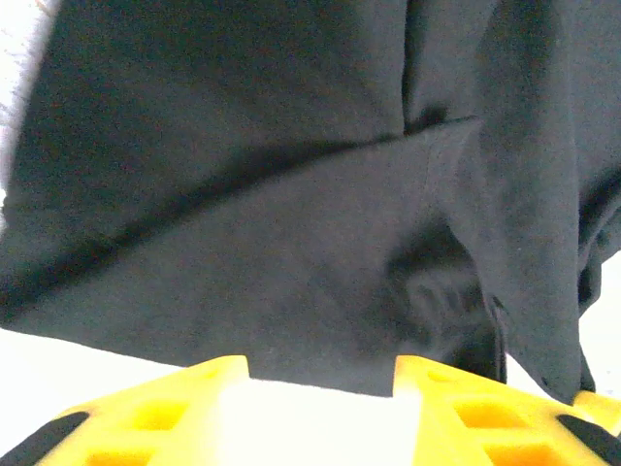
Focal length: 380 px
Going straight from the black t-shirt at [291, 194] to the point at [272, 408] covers 4.9 inches.
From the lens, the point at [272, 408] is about 8.2 inches away.
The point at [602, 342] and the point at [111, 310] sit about 24.8 inches from each other.
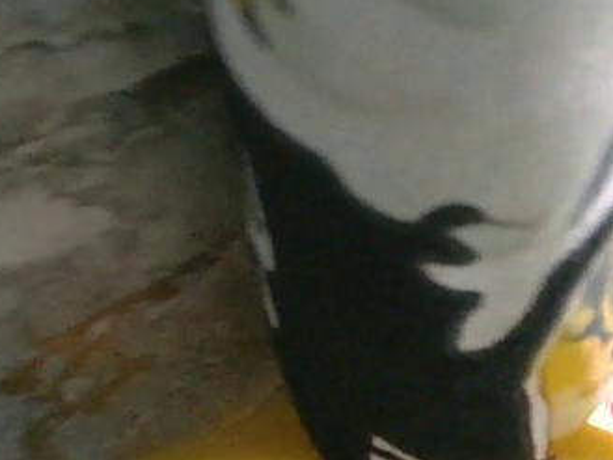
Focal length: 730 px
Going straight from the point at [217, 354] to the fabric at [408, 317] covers 1.5 inches.
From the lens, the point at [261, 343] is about 3.3 inches away.
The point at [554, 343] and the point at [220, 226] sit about 1.3 inches from each other.
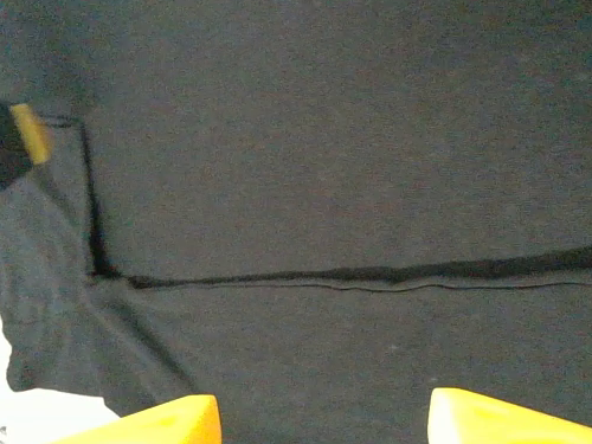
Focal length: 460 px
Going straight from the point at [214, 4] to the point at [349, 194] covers 4.6 inches.
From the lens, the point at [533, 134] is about 6.0 inches away.
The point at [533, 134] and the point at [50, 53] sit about 13.0 inches from each other.
